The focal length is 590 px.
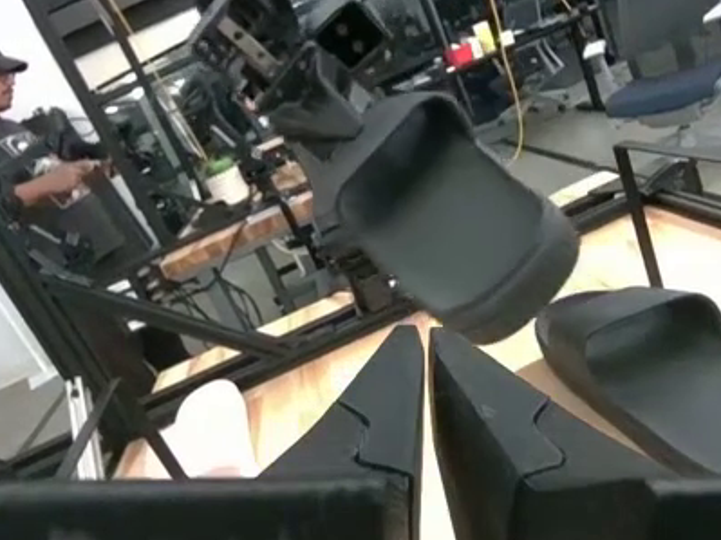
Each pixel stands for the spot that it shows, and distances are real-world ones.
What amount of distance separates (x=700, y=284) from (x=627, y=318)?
23.5 cm

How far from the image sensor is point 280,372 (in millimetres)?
743

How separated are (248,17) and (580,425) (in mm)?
371

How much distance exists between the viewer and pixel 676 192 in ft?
2.297

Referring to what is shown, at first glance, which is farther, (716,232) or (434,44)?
(434,44)

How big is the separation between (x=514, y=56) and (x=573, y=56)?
491mm

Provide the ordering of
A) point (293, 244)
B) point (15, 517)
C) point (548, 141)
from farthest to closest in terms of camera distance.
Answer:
1. point (548, 141)
2. point (293, 244)
3. point (15, 517)

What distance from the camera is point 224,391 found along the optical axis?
68.6cm

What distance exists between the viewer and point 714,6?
8.385 ft

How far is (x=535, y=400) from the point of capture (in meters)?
0.075

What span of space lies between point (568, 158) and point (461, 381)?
3.908 metres

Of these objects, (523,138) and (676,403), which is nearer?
(676,403)

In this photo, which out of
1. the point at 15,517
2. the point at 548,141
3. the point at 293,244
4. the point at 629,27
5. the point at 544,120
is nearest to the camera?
the point at 15,517

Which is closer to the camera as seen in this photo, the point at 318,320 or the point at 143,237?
the point at 318,320

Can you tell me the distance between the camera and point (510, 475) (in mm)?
62

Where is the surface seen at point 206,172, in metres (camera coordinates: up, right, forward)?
(0.378, -0.589, 2.274)

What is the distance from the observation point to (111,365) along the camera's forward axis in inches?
29.35

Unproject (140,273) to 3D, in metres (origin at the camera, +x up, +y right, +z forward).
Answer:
(-0.009, -0.680, 1.843)

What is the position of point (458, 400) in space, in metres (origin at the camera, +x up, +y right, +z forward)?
(-0.018, 0.014, 0.082)

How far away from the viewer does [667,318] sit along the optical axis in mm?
357

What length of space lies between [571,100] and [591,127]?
2.281 ft

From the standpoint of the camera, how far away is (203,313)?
1855mm

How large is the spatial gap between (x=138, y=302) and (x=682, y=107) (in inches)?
107.47
